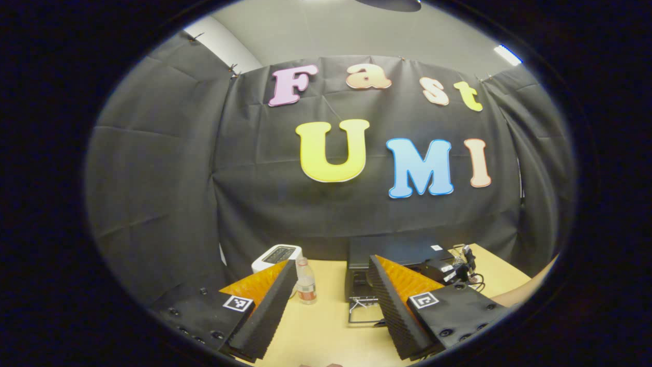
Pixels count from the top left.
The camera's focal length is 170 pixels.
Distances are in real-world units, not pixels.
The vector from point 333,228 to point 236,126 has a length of 812 millimeters.
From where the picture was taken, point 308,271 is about 445 millimeters away.
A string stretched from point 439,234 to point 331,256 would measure 604 millimeters.
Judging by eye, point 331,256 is 787 millimeters from the camera.
